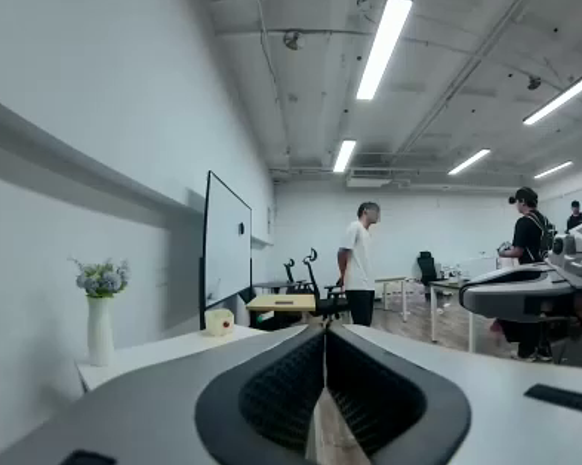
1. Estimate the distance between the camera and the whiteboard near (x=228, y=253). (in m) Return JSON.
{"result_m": 1.83}
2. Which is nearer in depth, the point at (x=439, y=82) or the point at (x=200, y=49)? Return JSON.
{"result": "point at (x=200, y=49)"}
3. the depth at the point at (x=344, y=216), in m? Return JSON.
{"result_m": 5.17}
